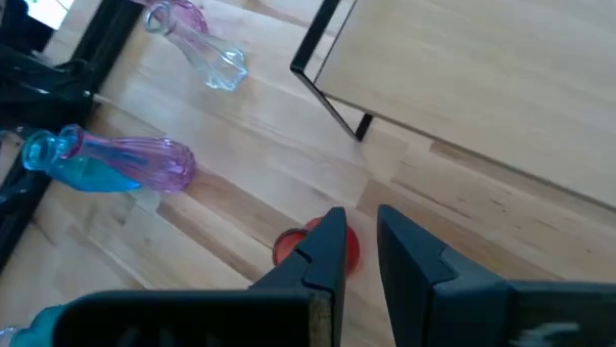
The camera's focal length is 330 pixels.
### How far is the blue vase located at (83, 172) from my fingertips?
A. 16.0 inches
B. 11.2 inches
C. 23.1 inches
A.

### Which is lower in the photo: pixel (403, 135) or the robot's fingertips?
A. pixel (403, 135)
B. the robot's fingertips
B.

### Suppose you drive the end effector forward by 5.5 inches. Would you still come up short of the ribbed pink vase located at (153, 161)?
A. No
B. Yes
B.

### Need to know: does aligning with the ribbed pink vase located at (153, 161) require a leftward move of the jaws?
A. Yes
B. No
A.

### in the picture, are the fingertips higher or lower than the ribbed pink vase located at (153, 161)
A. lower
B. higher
A.

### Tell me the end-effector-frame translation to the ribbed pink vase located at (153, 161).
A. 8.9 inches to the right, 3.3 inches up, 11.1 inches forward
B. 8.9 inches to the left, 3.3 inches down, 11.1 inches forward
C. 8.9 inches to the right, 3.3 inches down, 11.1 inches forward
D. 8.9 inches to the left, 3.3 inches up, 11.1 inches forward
B.

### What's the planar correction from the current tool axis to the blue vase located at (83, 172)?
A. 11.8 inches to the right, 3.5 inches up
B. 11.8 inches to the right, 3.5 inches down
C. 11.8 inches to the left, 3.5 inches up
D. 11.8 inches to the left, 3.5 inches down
D.

